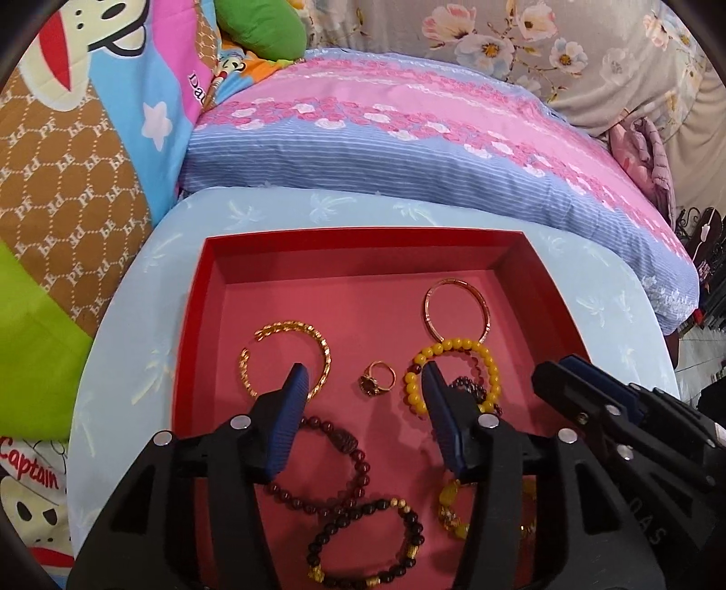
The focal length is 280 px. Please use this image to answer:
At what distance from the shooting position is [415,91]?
45.7 centimetres

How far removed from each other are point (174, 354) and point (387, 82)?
0.622m

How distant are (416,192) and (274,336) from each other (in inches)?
9.52

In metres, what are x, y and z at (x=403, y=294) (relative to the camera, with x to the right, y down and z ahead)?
(0.030, -0.001, 0.208)

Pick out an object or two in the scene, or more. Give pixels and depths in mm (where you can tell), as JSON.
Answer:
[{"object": "dark stone", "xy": [375, 385], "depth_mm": 163}, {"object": "thin rose-gold bangle", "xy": [456, 309]}, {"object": "gold cuff bangle", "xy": [286, 354]}, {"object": "yellow bead bracelet", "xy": [454, 347]}]

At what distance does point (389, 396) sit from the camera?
0.540ft

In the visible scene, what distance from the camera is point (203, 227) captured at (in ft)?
0.764

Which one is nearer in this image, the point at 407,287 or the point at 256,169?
the point at 407,287

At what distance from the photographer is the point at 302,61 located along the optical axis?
56.7 cm

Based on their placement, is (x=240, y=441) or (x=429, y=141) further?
(x=429, y=141)

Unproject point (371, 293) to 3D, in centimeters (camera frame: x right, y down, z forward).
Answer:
(0.6, -0.1, 20.5)

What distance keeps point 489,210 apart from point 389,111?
21.0 cm

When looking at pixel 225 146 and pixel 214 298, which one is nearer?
pixel 214 298

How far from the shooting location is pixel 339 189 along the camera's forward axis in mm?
320

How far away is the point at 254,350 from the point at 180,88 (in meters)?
0.342

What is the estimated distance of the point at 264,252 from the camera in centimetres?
17.9

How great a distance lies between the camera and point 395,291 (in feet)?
0.687

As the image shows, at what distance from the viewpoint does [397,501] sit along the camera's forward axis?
0.124m
